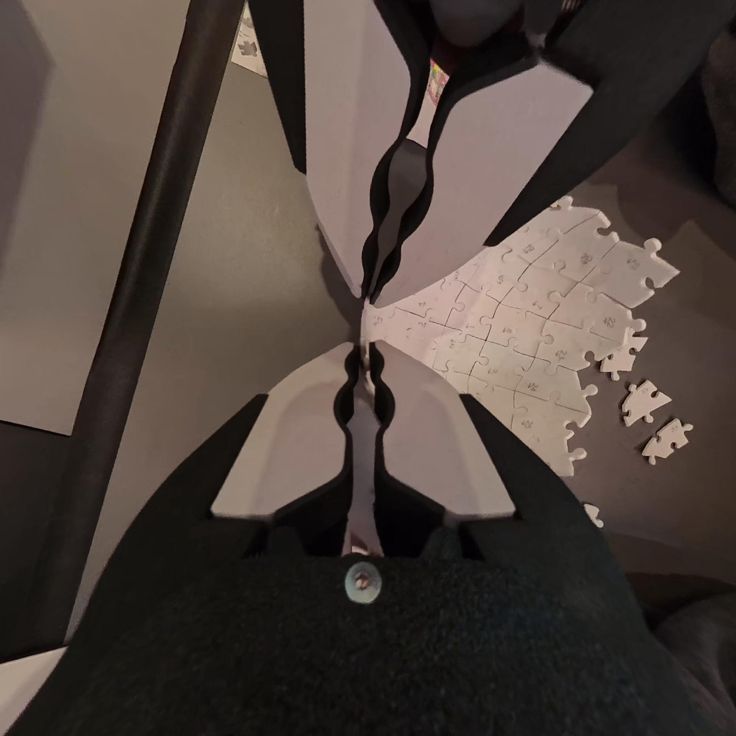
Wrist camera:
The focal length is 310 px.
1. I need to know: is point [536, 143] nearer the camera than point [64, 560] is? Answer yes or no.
yes
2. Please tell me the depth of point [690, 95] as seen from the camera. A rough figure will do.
roughly 21 cm
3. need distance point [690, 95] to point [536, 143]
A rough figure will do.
roughly 27 cm
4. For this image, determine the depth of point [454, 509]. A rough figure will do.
roughly 6 cm
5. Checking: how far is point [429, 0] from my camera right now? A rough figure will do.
roughly 8 cm
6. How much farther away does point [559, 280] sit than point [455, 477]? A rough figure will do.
roughly 9 cm
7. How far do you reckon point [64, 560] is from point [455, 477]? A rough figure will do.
roughly 24 cm
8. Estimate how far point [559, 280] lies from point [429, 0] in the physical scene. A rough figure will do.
roughly 12 cm
